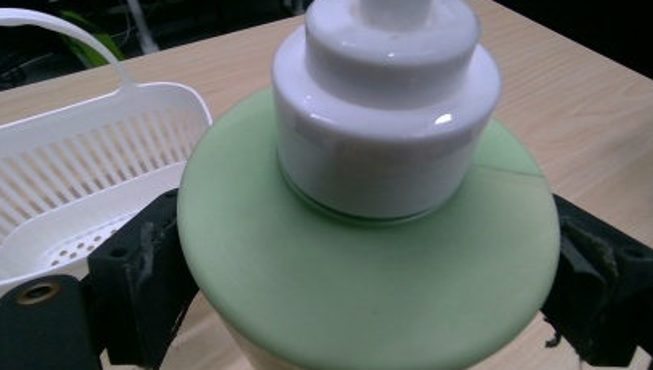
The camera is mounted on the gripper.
Could you estimate how far the basket @ (81, 174) is from the camera? About 23.9 cm.
Could you estimate how far the spot at pixel (28, 76) is from the camera? About 142.8 cm.
Could you estimate how far the spot at pixel (578, 219) is from the camera? About 7.5 cm.
